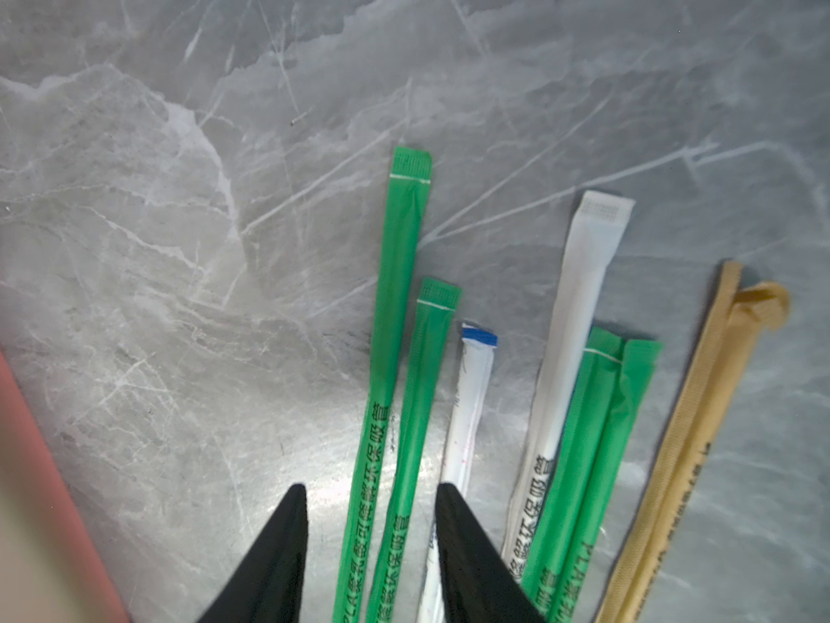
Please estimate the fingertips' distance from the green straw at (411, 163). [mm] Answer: 97mm.
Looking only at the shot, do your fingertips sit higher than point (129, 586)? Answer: Yes.
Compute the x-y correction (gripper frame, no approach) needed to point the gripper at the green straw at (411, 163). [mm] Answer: Right by 12mm / up by 76mm.
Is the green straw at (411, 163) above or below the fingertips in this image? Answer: Above.
